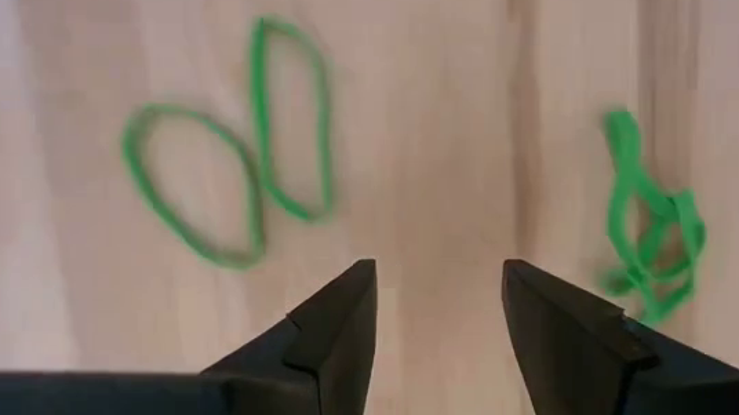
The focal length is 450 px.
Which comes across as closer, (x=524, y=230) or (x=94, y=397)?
(x=94, y=397)

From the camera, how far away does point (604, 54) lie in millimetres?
163

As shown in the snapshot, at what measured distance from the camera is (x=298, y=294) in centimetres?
18.4

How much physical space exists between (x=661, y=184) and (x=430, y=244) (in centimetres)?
9.3

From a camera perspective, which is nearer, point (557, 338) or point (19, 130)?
point (557, 338)

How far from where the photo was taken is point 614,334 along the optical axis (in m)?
0.066

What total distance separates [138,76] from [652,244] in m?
0.212

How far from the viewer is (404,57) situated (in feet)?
0.557

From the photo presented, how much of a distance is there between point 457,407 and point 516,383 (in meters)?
0.027

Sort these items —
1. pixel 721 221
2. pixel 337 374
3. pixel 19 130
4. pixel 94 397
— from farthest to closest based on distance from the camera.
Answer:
pixel 19 130 → pixel 721 221 → pixel 337 374 → pixel 94 397

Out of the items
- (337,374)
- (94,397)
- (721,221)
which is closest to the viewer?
(94,397)

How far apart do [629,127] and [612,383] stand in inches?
5.31

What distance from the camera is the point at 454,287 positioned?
17.8cm

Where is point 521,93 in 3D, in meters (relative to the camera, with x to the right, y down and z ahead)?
(0.058, -0.044, 0.167)

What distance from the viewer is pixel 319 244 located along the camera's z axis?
0.594ft

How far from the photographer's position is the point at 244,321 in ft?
0.616

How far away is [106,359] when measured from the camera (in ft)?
0.640

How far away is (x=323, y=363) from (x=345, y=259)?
4.73 inches

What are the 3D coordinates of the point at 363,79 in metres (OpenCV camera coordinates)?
(-0.002, -0.049, 0.172)

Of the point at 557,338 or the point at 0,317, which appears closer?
the point at 557,338

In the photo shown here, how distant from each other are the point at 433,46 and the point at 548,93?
47mm

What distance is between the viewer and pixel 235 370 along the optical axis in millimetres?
60

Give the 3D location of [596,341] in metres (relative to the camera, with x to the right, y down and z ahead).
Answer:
(0.034, 0.020, 0.064)
